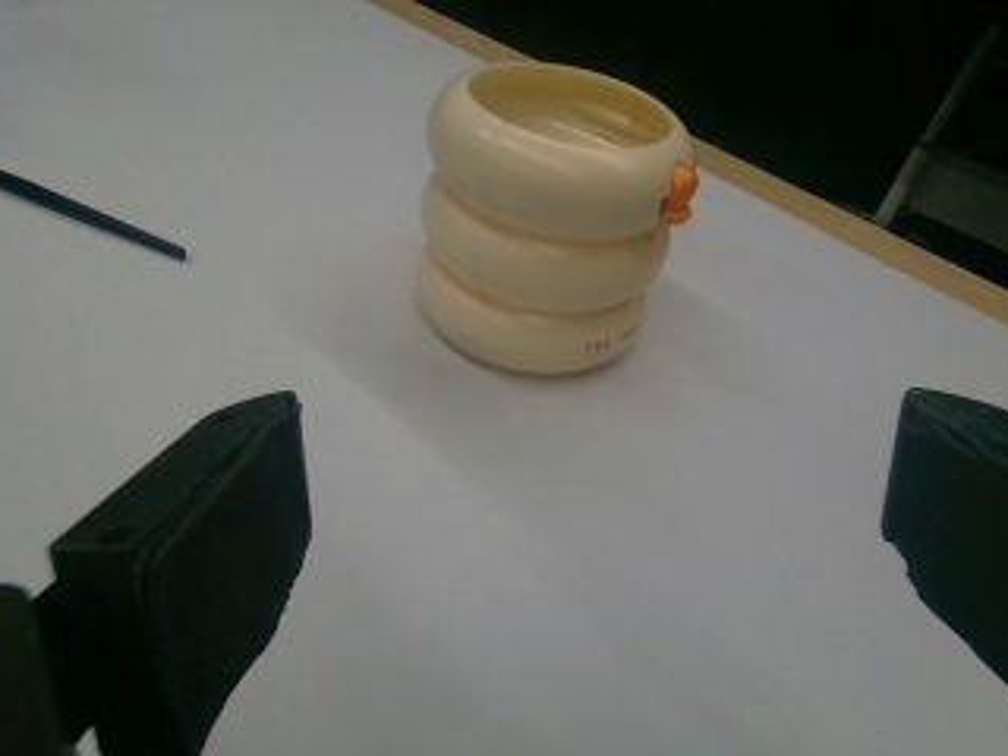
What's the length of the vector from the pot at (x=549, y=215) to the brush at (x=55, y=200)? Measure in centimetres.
Approximately 24.0 centimetres

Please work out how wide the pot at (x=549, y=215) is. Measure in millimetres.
Approximately 96 millimetres

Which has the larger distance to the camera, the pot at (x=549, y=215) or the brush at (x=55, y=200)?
The brush

